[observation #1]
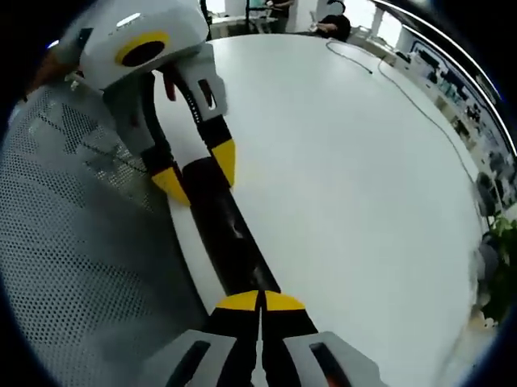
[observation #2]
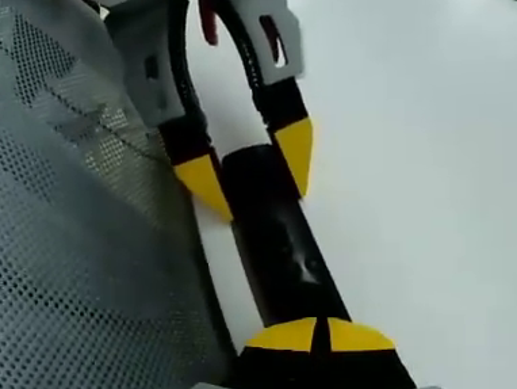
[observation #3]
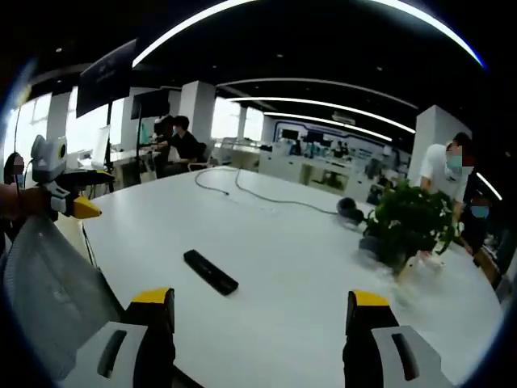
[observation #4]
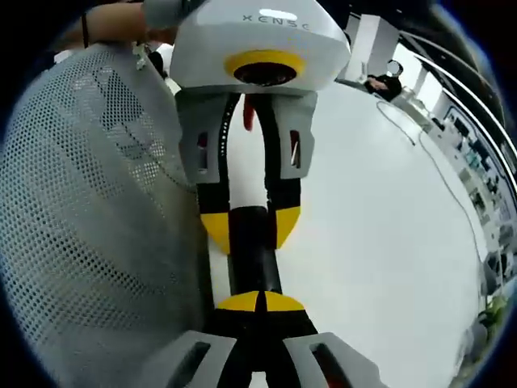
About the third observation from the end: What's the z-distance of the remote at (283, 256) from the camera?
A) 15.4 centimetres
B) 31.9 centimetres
A

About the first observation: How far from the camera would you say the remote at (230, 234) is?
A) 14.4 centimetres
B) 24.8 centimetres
A

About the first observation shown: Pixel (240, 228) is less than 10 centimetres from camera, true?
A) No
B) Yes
A

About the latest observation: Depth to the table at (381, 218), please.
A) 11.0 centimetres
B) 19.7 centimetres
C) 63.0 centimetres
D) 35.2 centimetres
B

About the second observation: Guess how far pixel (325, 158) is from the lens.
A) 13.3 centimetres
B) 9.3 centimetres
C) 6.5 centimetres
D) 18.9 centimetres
D

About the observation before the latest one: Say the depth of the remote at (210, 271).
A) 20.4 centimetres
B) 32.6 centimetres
B

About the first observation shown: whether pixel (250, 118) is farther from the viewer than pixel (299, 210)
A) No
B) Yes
B

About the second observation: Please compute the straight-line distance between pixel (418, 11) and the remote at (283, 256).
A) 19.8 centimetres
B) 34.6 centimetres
B

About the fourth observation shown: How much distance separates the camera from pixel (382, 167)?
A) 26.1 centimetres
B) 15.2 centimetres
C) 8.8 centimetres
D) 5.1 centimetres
A

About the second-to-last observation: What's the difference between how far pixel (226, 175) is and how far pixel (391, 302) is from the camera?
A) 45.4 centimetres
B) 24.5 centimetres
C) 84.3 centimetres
C

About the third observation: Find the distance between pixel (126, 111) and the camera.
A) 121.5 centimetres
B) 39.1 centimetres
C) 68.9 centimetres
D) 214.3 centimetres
D

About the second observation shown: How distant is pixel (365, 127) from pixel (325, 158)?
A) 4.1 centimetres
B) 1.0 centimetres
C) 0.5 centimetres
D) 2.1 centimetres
A

